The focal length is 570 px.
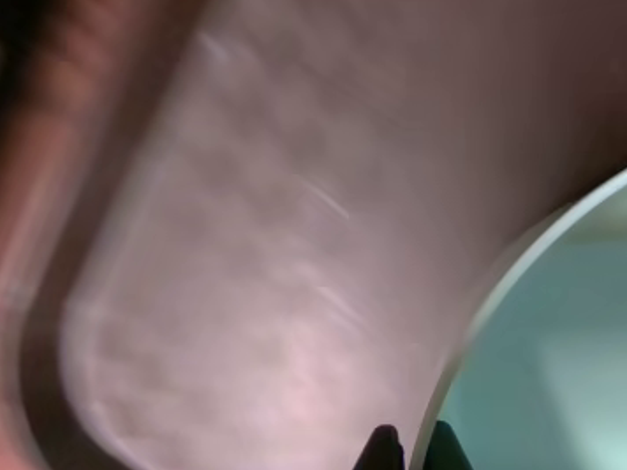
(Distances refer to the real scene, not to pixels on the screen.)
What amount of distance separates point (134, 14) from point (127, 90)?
0.065ft

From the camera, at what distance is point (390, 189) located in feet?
0.469

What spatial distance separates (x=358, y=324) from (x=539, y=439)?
53mm

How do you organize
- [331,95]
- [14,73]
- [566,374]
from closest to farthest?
1. [566,374]
2. [331,95]
3. [14,73]

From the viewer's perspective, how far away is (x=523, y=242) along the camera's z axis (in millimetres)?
133

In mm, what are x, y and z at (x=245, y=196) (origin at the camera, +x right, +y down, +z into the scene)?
(-17, -10, 157)

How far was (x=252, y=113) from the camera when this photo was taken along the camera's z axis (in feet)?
0.506

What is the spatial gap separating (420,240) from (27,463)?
0.134 metres

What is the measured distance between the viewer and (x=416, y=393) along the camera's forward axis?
14.5cm

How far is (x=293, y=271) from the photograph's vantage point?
6.07 inches

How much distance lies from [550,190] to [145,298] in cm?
11.5

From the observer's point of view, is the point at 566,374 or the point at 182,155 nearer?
the point at 566,374

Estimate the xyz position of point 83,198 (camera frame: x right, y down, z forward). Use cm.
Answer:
(-6.0, -1.0, 16.5)

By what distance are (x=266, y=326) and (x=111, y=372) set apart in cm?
5.2

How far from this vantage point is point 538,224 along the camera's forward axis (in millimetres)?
131

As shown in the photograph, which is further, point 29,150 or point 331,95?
point 29,150

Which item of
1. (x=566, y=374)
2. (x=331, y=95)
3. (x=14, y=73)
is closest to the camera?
(x=566, y=374)

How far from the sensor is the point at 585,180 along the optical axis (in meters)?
0.127

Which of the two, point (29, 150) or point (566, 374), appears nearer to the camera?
point (566, 374)

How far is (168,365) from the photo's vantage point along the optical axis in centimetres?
17.0

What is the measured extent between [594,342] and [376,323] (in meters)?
0.054

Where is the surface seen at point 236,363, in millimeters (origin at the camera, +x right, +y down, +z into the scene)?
(-21, 36, 162)

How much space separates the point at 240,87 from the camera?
6.09 inches
